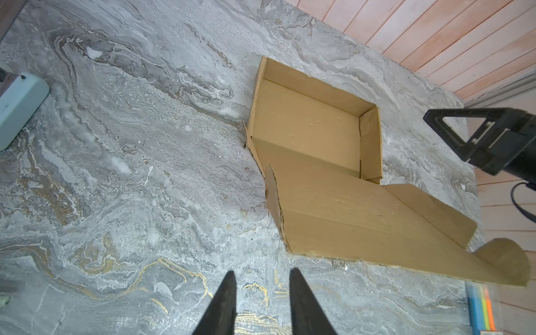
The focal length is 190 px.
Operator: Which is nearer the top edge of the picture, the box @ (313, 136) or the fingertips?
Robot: the box @ (313, 136)
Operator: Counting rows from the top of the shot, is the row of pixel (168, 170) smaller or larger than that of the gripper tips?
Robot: smaller
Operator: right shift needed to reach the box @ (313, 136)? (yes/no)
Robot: yes
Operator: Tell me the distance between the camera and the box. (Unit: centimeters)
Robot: 40.9 cm
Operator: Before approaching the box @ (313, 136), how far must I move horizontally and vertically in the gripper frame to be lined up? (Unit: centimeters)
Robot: right: 11.6 cm, then down: 3.0 cm
